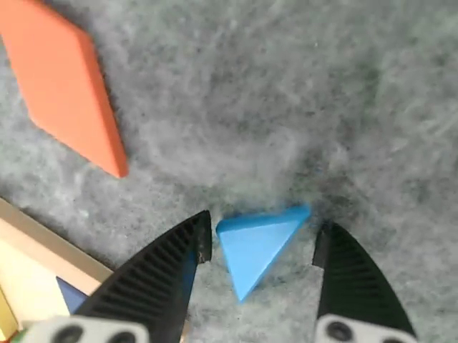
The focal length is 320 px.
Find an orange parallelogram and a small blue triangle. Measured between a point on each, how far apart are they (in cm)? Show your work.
Orange parallelogram: at (51, 53), depth ≈ 10.1 cm
Small blue triangle: at (253, 241), depth ≈ 11.5 cm
Difference across the image ≈ 8.9 cm
Depth difference = 11.5 − 10.1 = 1.4 cm
Straight-line distance = √(difference across the image² + depth difference²) = √(8.9² + 1.4²) = 9.0 cm
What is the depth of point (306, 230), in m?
0.12
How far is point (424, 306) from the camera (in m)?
0.12
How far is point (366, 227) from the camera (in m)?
0.12
